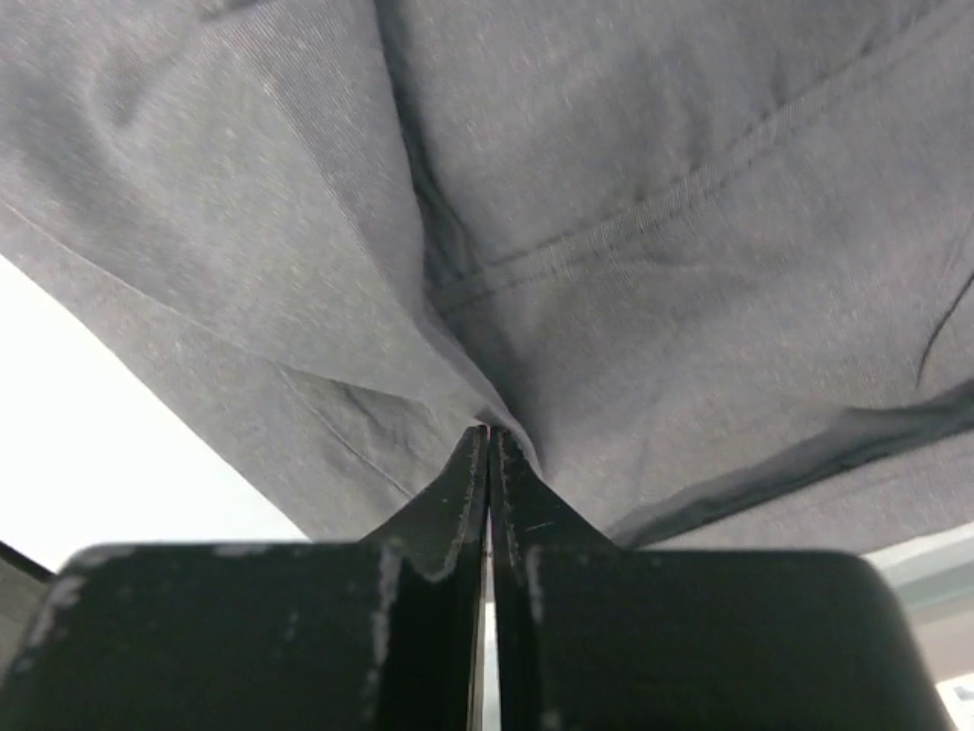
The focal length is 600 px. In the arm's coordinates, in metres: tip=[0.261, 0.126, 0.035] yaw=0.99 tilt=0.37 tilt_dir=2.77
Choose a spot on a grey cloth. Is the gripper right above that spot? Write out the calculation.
Grey cloth: at (655, 236)
Going straight down, the gripper lands at: (482, 417)
Offset right in the image ≈ 0.036 m
Offset up in the image ≈ 0.050 m
Image right, in the arm's axes = (cos(yaw), sin(yaw)) = (cos(0.99), sin(0.99)) = (0.549, 0.836)
Image up, in the arm's axes = (-sin(yaw), cos(yaw)) = (-0.836, 0.549)
Move = offset right * image right + offset up * image up = 0.036 * (0.549, 0.836) + 0.050 * (-0.836, 0.549) = (-0.022, 0.058) m
Goal = tip + move = (0.261, 0.126) + (-0.022, 0.058) = (0.239, 0.184) m
Distance to move = sqrt((-0.022)^2 + 0.058^2) = 0.062 m
Lined up (within 0.02 m)? 0.062 >= 0.02, so no
